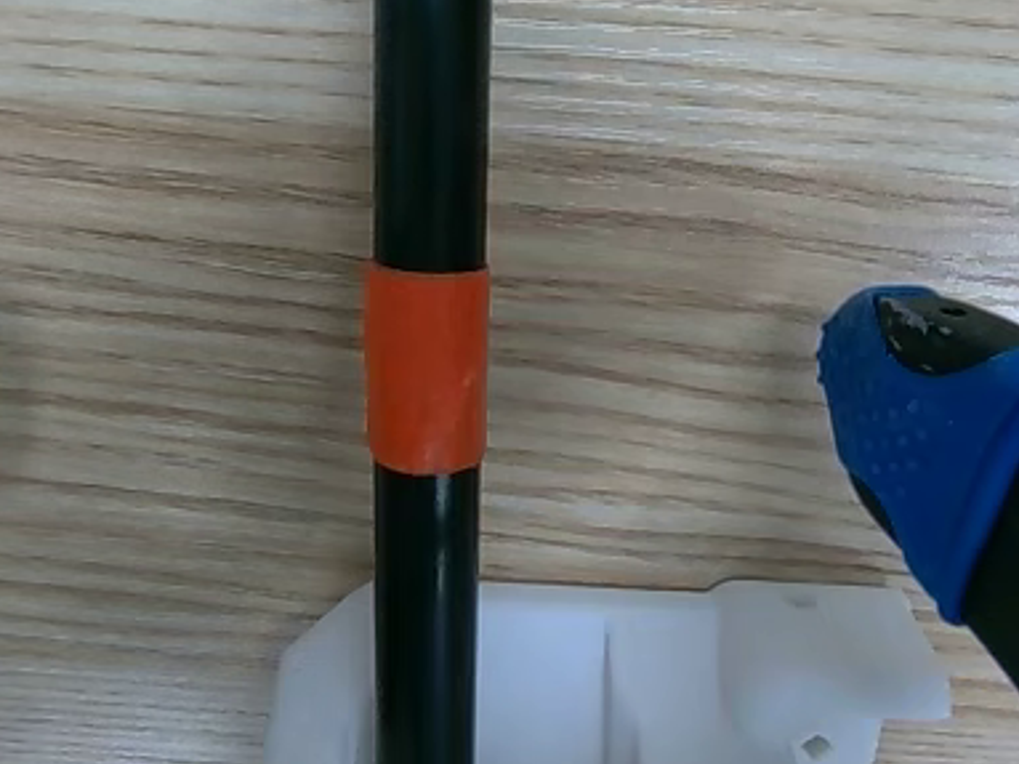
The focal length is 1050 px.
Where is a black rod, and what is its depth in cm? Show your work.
Position in the image: (429, 187)
Opposite edges: (371, 291), (485, 293)
Span in pixels = √((485 - 371)² + (293 - 291)²) = 114 px
True span ≈ 1.2 cm
Depth = focal length × true span / span in pixels = 1050 × 1.2 / 114 = 11.1 cm
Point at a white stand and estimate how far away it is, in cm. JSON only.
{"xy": [663, 746], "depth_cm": 12.6}
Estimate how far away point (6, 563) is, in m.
0.147
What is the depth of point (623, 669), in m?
0.135
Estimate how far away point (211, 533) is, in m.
0.146
